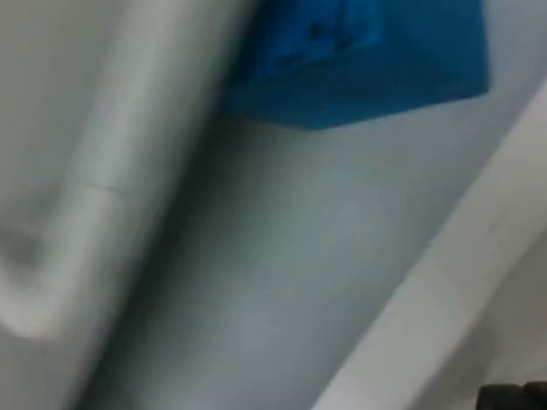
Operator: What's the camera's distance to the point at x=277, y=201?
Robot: around 21.0 centimeters
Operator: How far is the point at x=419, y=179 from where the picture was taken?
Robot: around 18.8 centimeters
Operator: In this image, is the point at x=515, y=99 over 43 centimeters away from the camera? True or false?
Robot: false
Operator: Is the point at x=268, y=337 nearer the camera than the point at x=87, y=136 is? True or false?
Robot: false
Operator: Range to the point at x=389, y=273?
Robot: around 19.2 centimeters
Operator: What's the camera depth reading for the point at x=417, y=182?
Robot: around 18.8 centimeters
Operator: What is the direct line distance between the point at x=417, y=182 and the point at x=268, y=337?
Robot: around 6.3 centimeters
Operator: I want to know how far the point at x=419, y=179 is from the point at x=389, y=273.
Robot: around 2.6 centimeters
